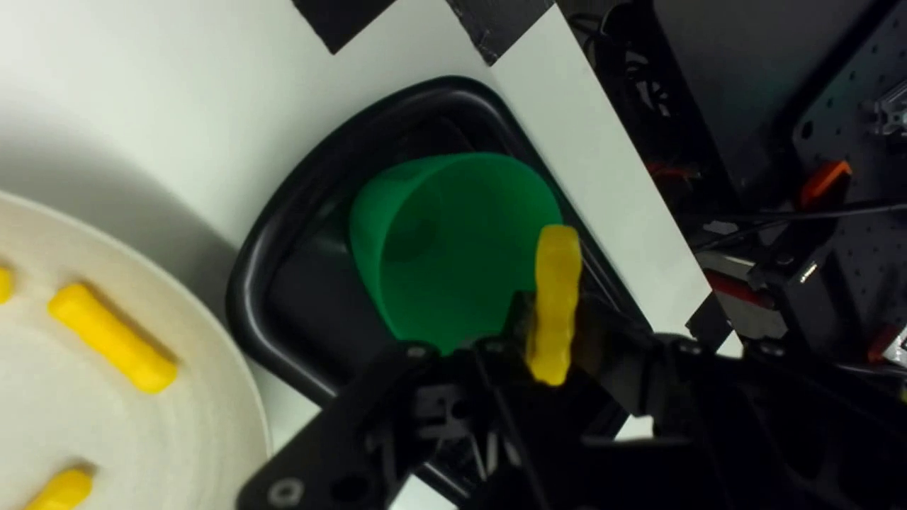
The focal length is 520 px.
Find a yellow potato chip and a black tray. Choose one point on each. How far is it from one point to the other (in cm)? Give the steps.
Yellow potato chip: pixel (558, 273), depth: about 15.1 cm
Black tray: pixel (300, 291), depth: about 24.1 cm
Difference across the image: about 10.2 cm
Depth difference = 24.1 - 15.1 = 9.0 cm
Distance = sqrt(difference across the image^2 + depth difference^2) = sqrt(10.2^2 + 9.0^2) = 13.6 cm
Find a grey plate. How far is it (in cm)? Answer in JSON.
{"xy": [163, 442], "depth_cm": 22.2}
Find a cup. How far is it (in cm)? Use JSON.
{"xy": [461, 248], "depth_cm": 25.3}
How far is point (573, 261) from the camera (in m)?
0.152
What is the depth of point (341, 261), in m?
0.246
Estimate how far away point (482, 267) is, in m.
0.240
